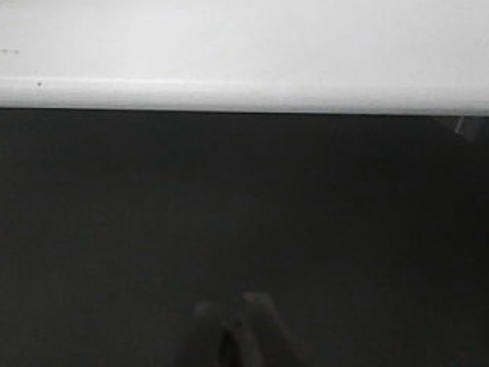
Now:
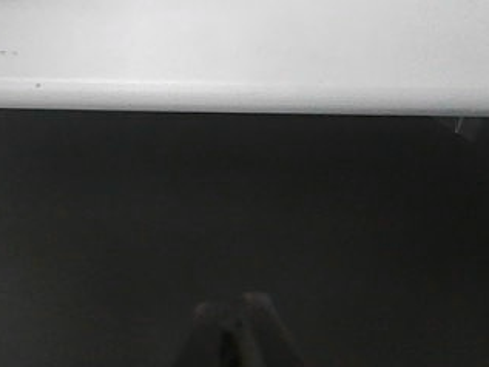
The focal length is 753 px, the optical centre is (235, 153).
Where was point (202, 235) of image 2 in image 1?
[202, 235]
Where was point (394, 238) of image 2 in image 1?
[393, 238]
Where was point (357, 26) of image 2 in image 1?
[358, 26]
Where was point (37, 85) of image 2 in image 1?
[39, 84]
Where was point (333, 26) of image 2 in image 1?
[335, 26]
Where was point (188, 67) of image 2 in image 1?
[190, 66]
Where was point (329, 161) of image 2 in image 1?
[329, 161]
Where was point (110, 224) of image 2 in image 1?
[110, 224]
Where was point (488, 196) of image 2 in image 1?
[487, 197]
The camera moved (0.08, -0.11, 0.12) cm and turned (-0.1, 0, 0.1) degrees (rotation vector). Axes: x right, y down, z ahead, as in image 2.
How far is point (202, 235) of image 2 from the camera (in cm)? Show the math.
In image 1: (202, 235)
Lens distortion: small
With the camera's turn undone = (202, 235) rotated by (0.1, 0, -0.1) degrees = (202, 234)
Disparity in y = 234 - 235 = -1 px, too small to triangulate
Estimated depth ≈ 108.8 cm
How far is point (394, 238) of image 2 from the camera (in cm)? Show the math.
In image 1: (393, 238)
Lens distortion: small
With the camera's turn undone = (393, 238) rotated by (0.1, 0, -0.1) degrees = (393, 236)
Disparity in y = 236 - 238 = -2 px, too small to triangulate
Estimated depth ≈ 107.8 cm
